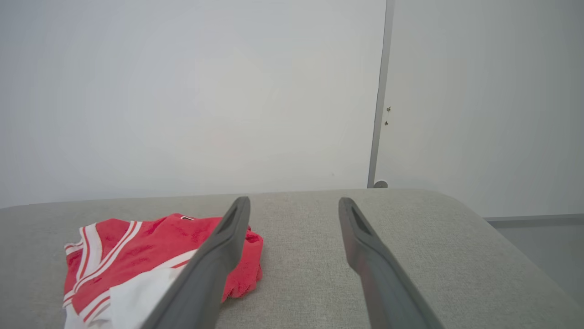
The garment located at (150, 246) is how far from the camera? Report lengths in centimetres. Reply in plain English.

26.2 cm, roughly.

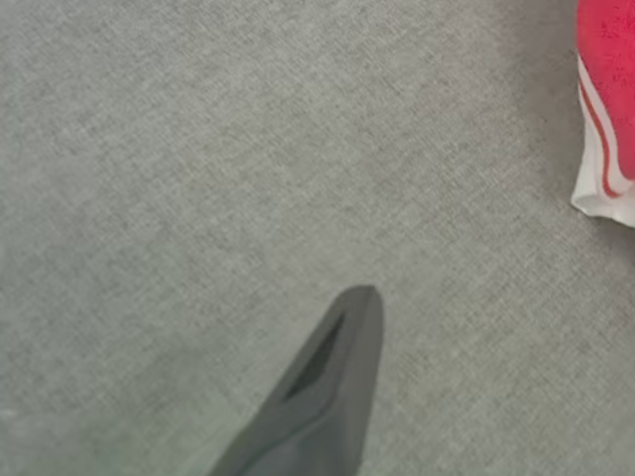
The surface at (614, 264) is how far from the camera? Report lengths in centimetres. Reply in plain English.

18.5 cm, roughly.

